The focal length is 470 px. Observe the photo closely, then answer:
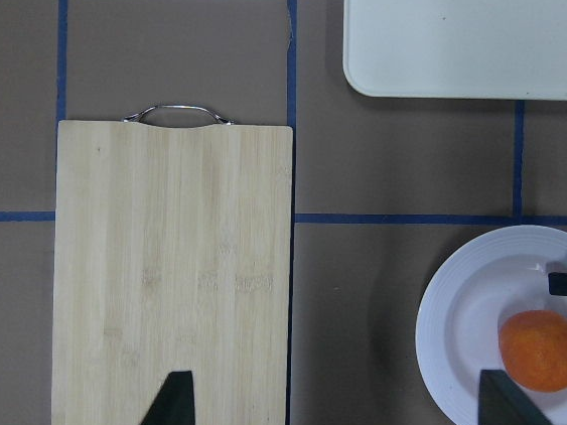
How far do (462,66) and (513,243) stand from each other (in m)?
0.19

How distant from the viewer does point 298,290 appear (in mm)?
493

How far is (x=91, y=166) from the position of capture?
0.49 m

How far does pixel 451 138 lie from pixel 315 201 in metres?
0.16

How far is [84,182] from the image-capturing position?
0.49m

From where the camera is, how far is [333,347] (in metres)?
0.49

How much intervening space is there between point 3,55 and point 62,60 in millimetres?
63

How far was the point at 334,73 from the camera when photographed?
0.49 meters

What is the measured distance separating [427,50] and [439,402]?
363mm

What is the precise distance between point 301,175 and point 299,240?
0.223 ft

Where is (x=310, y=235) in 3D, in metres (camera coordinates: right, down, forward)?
(0.029, 0.024, 0.492)

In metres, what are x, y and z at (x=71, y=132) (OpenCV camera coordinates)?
(-0.219, -0.083, 0.488)

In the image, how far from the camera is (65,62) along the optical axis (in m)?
0.49

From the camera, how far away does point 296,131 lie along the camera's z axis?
490mm

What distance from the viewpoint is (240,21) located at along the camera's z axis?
490 millimetres

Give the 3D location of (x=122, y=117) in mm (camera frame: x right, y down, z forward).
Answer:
(-169, -100, 493)

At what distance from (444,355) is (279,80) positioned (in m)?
0.33

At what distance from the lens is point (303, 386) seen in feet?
1.62
